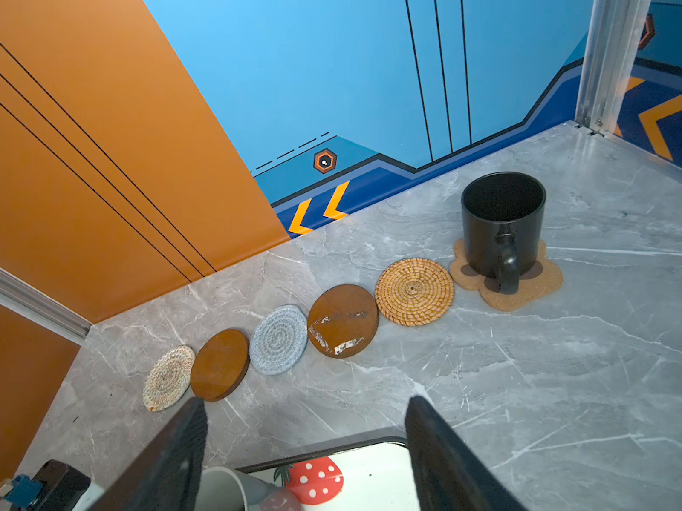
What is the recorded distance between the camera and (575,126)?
0.534 metres

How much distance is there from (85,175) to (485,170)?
2.335 feet

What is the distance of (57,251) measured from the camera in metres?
0.547

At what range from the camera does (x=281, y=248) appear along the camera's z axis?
0.597 meters

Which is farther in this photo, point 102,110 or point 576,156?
point 576,156

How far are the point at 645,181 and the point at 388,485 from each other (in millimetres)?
477

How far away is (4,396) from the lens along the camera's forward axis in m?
0.509

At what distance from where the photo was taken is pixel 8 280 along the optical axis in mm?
559

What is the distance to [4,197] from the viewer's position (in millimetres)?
457

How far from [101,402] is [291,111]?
2.001 feet

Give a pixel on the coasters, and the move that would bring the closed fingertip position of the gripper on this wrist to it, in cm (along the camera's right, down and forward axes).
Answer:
(278,338), offset (-9.0, 7.4, 35.2)

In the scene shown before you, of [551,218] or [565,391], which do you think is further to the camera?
[551,218]

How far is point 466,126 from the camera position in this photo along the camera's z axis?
0.541 m

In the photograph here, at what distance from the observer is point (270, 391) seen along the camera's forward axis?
1.328 ft

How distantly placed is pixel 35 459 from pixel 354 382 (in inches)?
24.02

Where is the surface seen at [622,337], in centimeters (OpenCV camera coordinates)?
(27.6, 7.5, 32.1)

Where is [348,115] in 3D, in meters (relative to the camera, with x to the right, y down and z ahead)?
(0.011, -0.225, 0.487)

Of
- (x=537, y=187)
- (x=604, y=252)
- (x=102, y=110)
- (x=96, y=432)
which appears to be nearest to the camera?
(x=537, y=187)

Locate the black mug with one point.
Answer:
(501, 221)
